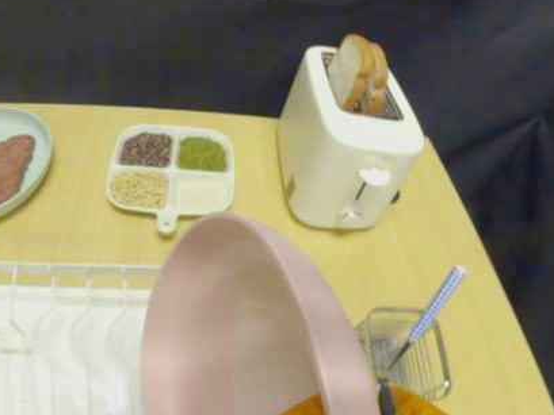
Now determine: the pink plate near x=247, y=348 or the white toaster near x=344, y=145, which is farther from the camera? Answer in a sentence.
Depth comparison of the pink plate near x=247, y=348 and the white toaster near x=344, y=145: the farther is the white toaster.
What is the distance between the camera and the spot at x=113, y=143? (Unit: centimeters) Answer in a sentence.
Relative to the camera, the spot at x=113, y=143 sits at a depth of 58.5 cm.
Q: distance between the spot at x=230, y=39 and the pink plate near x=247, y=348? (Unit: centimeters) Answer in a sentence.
distance from the spot at x=230, y=39 to the pink plate near x=247, y=348 is roughly 58.6 cm
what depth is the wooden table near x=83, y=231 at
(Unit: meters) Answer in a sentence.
The distance from the camera to the wooden table near x=83, y=231 is 0.472 m.
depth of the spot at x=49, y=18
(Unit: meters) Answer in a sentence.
Seen from the camera, the spot at x=49, y=18 lies at a depth of 0.540 m.
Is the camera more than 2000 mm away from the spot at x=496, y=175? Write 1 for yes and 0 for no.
0
